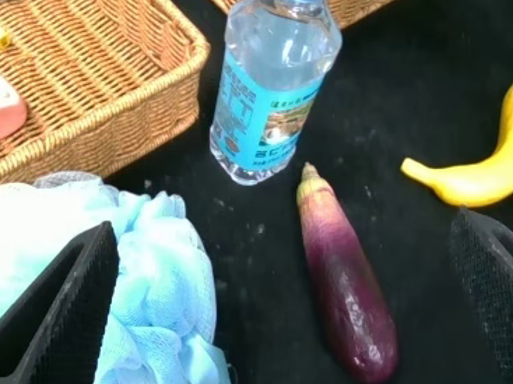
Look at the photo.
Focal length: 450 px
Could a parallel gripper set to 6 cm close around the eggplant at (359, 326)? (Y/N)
Y
